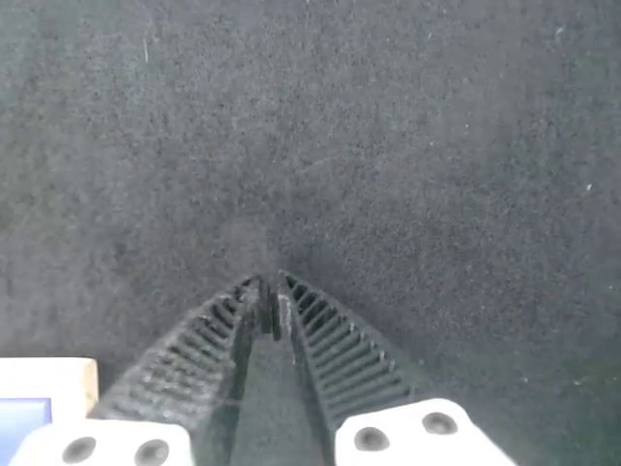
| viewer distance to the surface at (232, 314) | 11.1 cm. |
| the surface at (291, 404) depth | 14.0 cm. |
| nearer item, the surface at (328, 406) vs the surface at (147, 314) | The surface at (328, 406). |
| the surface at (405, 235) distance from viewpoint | 13.8 cm. |
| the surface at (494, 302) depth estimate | 13.7 cm. |
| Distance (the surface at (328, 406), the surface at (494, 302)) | 7.6 cm. |
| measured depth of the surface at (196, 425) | 7.8 cm. |
